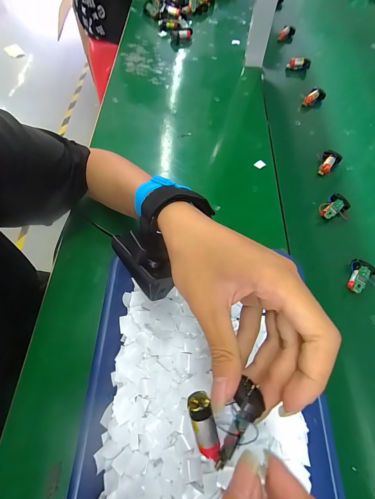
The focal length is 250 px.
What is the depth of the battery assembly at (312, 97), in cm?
55.5
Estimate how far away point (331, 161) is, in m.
0.457
